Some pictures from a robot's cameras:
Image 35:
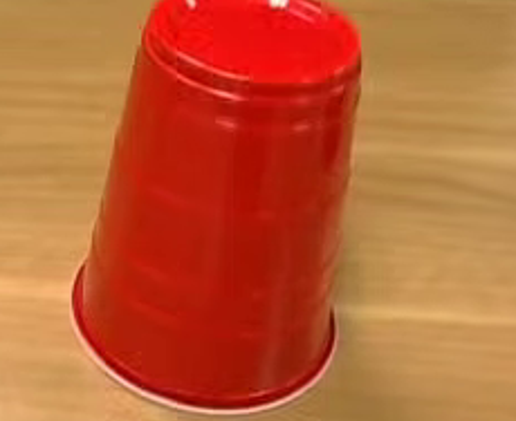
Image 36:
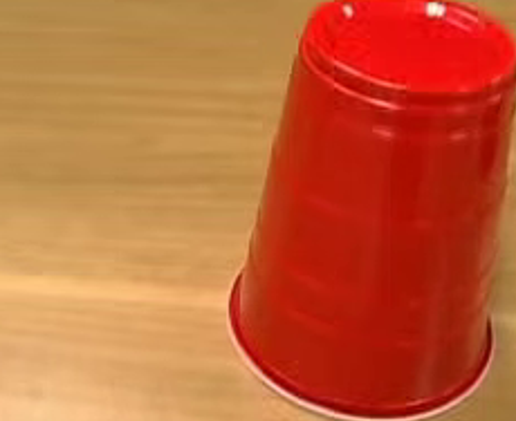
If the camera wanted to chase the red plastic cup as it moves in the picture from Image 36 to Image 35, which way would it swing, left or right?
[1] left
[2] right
1
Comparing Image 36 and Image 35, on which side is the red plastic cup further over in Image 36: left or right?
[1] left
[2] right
2
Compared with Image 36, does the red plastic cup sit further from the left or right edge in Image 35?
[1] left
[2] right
2
